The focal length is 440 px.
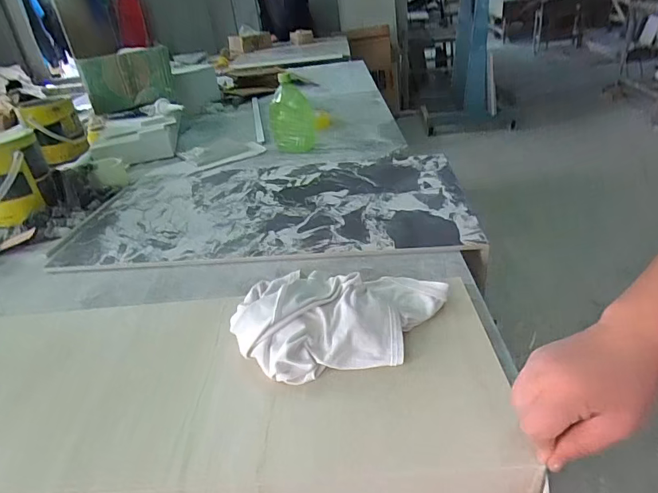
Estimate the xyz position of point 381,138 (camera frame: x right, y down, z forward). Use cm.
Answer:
(13.8, -28.5, 114.2)

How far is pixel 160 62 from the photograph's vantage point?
129.6cm

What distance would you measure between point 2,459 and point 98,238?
17.22 inches

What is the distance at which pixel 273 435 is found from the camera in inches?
16.01

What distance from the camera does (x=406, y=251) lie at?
0.66 m

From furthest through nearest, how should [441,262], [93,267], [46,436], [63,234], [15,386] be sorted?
[63,234]
[93,267]
[441,262]
[15,386]
[46,436]

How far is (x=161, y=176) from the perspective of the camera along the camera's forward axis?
1031 mm

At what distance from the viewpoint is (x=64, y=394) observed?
483 millimetres

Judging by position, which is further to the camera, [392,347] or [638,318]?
[392,347]

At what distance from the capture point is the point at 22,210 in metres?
0.84

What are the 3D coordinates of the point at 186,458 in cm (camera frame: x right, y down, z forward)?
(-12.8, 19.2, 39.4)

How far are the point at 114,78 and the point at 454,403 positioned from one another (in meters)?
1.30

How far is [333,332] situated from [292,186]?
0.50 metres

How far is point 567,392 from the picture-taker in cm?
32.3

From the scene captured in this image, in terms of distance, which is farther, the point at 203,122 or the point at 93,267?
the point at 203,122

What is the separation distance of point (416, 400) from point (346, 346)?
3.47 inches

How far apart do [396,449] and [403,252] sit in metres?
0.33

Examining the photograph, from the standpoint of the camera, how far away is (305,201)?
84.6 cm

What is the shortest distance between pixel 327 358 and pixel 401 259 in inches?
9.64

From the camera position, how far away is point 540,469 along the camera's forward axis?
35.8 centimetres

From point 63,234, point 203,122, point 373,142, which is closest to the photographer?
point 63,234

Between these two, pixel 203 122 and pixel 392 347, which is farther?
pixel 203 122

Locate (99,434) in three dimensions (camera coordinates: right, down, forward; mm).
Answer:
(-225, 185, 429)
